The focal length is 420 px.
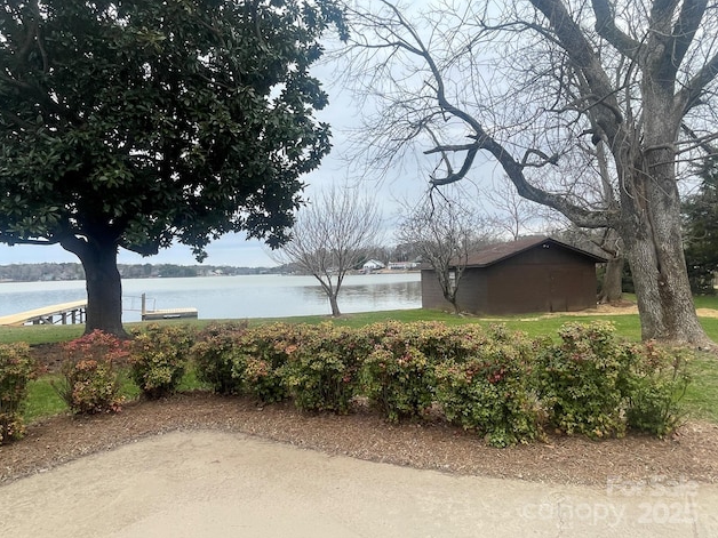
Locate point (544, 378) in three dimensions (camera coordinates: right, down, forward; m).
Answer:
(1.61, 0.95, 3.66)

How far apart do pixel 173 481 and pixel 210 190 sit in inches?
195

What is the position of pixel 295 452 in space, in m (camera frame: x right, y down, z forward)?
(-0.55, 1.58, 3.64)

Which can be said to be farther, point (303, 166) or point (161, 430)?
point (303, 166)

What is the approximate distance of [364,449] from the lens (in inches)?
142

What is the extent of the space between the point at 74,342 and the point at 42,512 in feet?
8.07

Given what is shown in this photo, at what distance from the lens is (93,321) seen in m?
8.81

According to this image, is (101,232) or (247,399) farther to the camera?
(101,232)

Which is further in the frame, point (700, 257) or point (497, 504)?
point (700, 257)

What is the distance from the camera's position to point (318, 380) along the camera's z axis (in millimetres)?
4224

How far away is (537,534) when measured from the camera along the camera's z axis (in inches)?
96.7

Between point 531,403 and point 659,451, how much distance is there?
39.6 inches

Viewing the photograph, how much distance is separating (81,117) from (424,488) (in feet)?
23.3

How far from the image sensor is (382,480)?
312 centimetres

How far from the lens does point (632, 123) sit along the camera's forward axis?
24.9ft

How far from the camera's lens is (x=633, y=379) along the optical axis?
350 centimetres

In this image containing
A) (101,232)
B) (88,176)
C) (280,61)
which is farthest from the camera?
(101,232)

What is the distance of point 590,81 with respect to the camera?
25.5ft

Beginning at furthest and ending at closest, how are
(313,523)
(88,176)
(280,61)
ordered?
(280,61) → (88,176) → (313,523)

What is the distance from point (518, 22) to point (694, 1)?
2.62 metres

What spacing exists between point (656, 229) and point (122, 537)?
953cm

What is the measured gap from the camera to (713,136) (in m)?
6.38

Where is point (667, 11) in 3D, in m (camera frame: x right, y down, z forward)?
(4.32, -3.60, 5.92)
